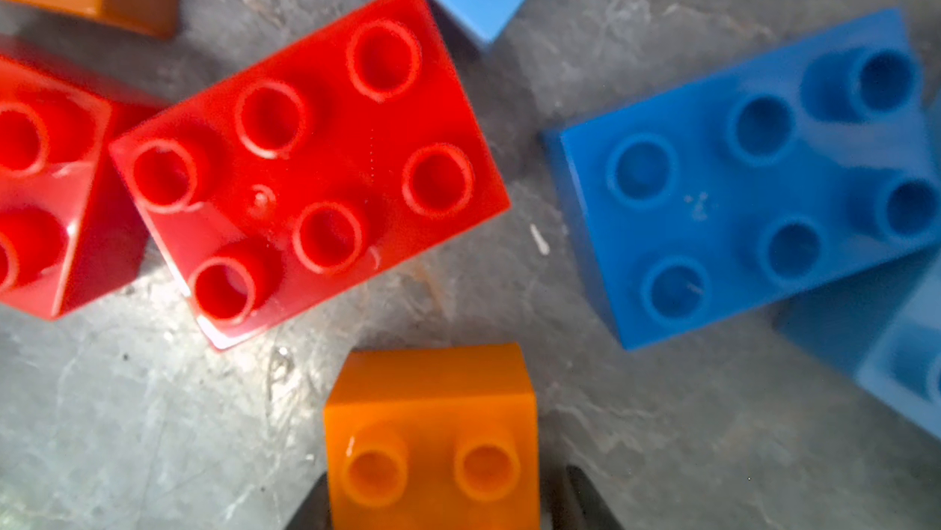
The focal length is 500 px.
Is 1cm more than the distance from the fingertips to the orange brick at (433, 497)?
no

